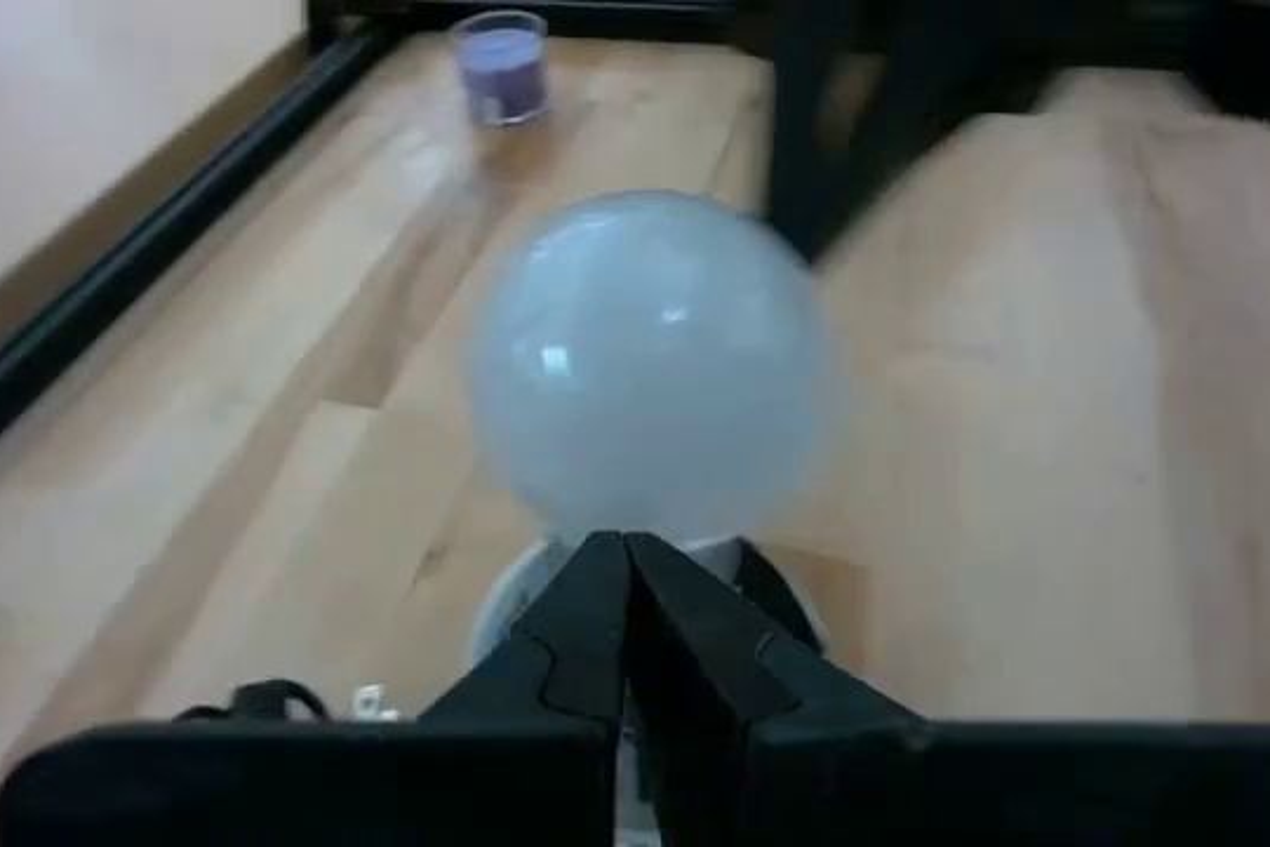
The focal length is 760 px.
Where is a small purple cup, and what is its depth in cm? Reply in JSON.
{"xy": [499, 67], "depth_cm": 41.1}
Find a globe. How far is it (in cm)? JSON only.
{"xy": [647, 356], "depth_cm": 12.0}
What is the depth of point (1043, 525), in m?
0.238
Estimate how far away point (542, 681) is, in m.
0.063
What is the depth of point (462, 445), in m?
0.282
